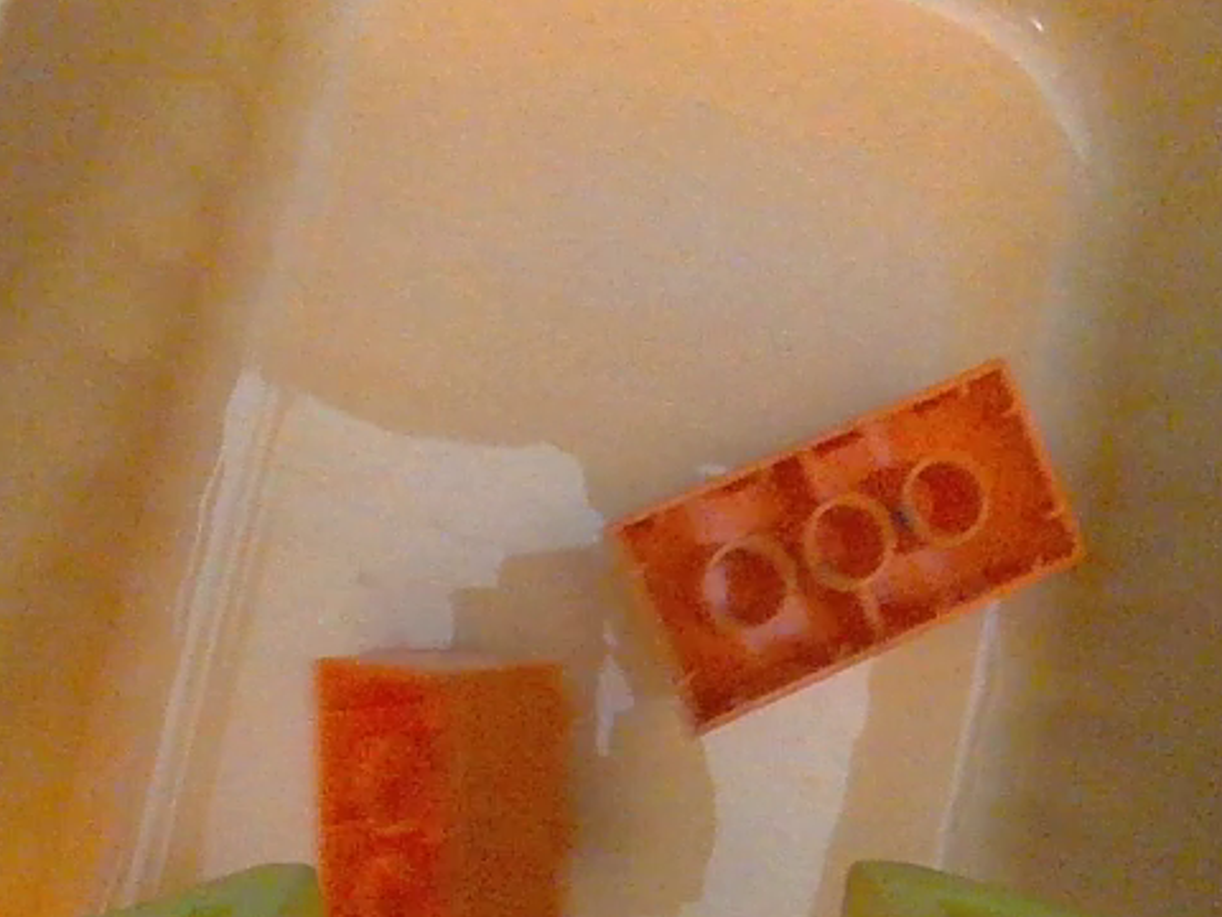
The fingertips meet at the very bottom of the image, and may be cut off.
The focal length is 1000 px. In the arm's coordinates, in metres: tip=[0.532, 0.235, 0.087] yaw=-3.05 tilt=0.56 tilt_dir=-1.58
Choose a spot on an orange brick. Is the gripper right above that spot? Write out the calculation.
Orange brick: pixel (446, 831)
Spot straight below the gripper: (560, 833)
Gap right in the image ~ -0.015 m
Gap up in the image ~ 0.003 m
Image right, in the arm's axes = (cos(yaw), sin(yaw)) = (cos(-3.05), sin(-3.05)) = (-0.996, -0.091)
Image up, in the arm's axes = (-sin(yaw), cos(yaw)) = (0.091, -0.996)
Move = gap right * image right + gap up * image up = -0.015 * (-0.996, -0.091) + 0.003 * (0.091, -0.996) = (0.015, -0.002) m
Goal = tip + move = (0.532, 0.235) + (0.015, -0.002) = (0.547, 0.233) m
Length of the move = sqrt(0.015**2 + (-0.002)**2) = 0.015 m
Lined up (within 0.02 m)? 0.015 < 0.02, so yes
